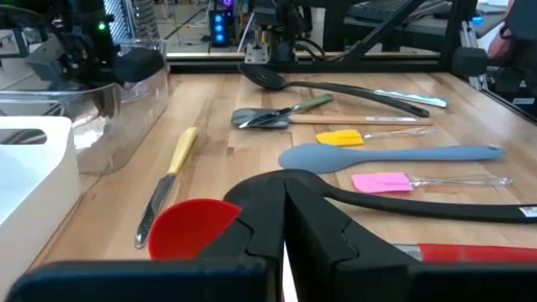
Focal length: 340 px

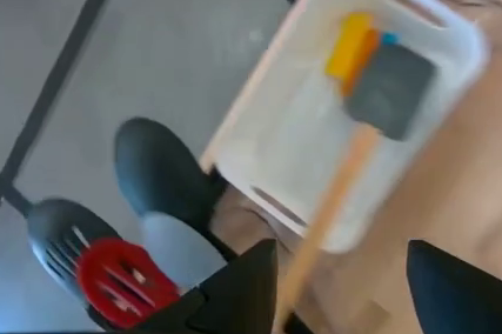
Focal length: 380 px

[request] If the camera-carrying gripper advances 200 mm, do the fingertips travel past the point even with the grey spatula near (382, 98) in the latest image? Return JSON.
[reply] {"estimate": false}
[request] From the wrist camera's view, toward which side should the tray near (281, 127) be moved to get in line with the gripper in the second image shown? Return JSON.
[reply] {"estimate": "right"}
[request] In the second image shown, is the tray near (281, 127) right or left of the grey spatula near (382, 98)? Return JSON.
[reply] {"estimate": "left"}
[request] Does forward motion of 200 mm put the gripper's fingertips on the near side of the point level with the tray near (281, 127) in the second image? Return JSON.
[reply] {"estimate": true}
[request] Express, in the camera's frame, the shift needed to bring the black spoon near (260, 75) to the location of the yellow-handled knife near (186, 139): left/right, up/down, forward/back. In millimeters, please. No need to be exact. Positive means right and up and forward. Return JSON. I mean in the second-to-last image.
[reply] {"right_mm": -80, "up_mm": -89, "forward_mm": -134}
